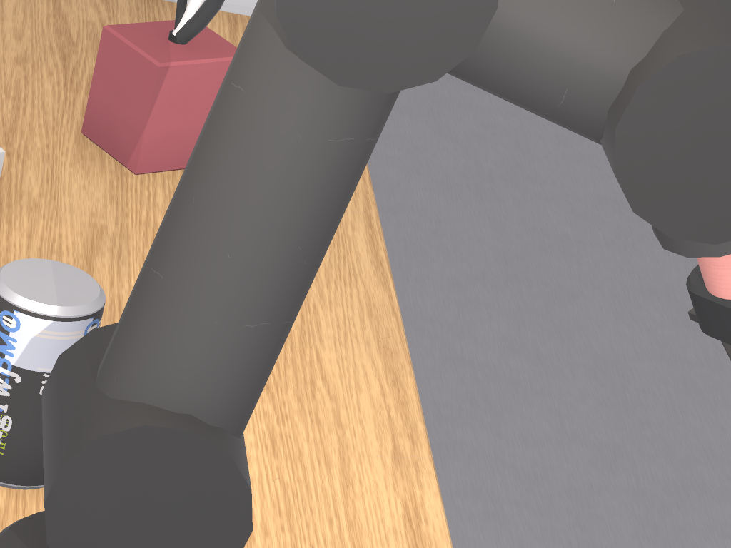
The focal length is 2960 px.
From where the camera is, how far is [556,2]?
4.727ft

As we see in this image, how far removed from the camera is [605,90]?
145.6 centimetres

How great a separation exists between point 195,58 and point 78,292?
1.589ft

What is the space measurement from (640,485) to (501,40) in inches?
89.72

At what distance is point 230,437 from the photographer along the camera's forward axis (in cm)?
153.3

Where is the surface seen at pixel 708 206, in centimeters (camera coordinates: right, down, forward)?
(17.0, -3.3, 146.9)

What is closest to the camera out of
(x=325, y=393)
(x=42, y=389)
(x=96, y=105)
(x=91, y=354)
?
(x=91, y=354)

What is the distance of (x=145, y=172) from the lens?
7.096ft

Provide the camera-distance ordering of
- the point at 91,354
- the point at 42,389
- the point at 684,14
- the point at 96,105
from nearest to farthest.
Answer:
the point at 684,14 → the point at 91,354 → the point at 42,389 → the point at 96,105

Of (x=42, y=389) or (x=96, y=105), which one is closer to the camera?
(x=42, y=389)

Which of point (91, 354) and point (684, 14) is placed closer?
point (684, 14)

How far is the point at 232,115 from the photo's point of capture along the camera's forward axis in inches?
57.69

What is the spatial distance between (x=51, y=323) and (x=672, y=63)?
42.6cm

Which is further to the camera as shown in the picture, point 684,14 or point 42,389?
point 42,389

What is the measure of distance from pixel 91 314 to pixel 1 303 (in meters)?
0.051

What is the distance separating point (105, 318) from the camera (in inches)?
76.58

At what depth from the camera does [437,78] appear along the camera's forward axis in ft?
4.683

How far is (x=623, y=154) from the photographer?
1451 millimetres

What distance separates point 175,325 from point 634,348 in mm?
2568

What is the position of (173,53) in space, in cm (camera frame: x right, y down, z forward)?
(-13.9, -16.0, 214.7)

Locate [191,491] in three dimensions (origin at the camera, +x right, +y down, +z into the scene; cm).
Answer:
(-8.9, 11.2, 151.6)

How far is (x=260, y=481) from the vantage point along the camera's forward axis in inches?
70.81

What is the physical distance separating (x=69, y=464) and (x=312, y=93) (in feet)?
0.752
